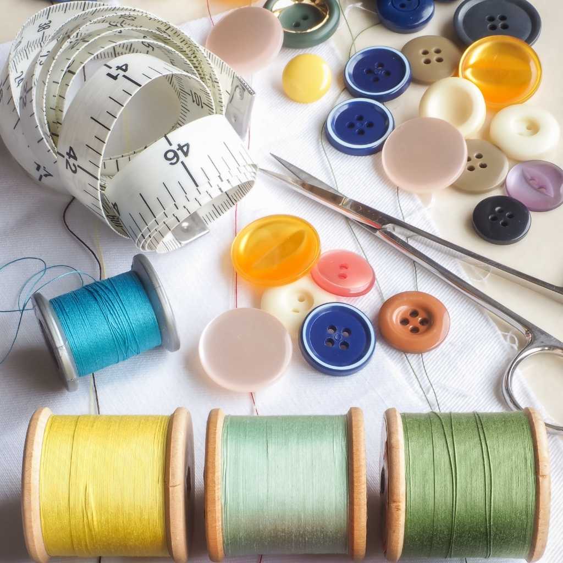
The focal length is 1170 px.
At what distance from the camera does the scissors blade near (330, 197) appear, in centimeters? Maybe 31.2 cm.
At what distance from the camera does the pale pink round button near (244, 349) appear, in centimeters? Maybe 29.4 cm.
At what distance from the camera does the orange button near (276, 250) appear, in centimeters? Maybe 30.6 cm.
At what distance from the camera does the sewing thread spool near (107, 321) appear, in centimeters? Maybe 28.5 cm.
